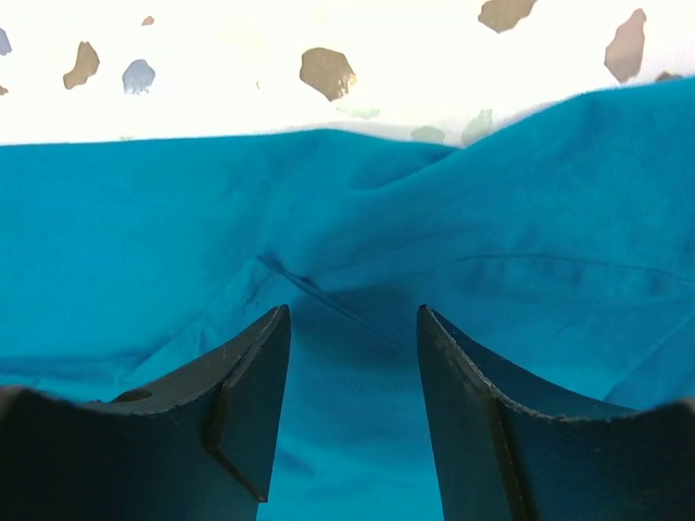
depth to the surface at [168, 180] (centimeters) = 16
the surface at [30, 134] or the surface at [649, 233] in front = surface at [649, 233]
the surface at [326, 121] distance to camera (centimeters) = 15
